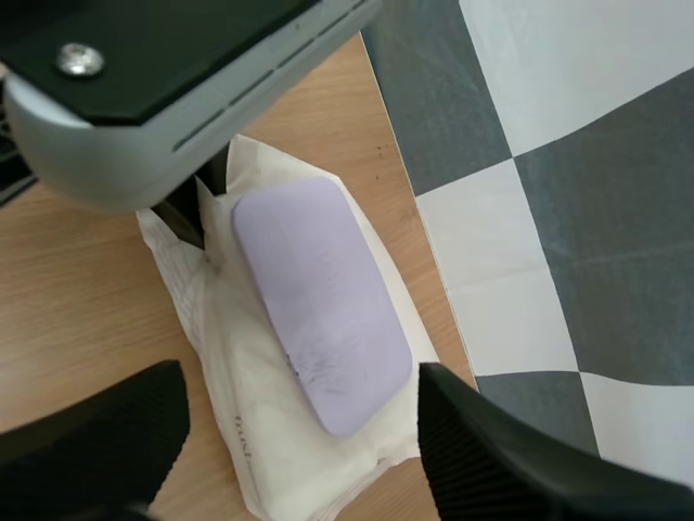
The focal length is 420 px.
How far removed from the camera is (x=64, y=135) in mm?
67

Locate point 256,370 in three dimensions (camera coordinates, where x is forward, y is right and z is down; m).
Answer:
(0.183, -0.041, 0.046)

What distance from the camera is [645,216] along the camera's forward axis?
8.97 inches

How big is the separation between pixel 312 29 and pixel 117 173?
57mm

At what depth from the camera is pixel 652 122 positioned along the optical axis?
216 millimetres

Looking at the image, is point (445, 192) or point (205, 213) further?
point (445, 192)

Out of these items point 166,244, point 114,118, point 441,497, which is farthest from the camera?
point 166,244

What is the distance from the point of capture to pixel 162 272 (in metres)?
0.231

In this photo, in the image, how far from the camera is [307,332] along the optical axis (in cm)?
18.6

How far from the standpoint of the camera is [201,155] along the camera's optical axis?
0.297 feet

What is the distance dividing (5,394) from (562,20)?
13.73 inches

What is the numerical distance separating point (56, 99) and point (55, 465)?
59 millimetres

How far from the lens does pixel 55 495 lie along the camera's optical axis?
0.067 meters

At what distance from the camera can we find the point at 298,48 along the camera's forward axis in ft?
0.324

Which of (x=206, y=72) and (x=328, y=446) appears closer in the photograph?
(x=206, y=72)

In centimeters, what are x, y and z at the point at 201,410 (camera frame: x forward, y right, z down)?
(23.0, -8.2, 8.0)

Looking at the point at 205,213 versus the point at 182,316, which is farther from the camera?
the point at 182,316

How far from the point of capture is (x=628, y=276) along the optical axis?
9.57 inches

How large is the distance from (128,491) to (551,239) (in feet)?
0.908

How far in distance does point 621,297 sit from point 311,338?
0.625ft

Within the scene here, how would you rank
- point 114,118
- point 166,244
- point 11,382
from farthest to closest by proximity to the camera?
1. point 166,244
2. point 11,382
3. point 114,118

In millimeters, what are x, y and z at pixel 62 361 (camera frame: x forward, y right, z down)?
(200, -138, 47)

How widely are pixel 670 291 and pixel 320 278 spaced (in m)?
0.190
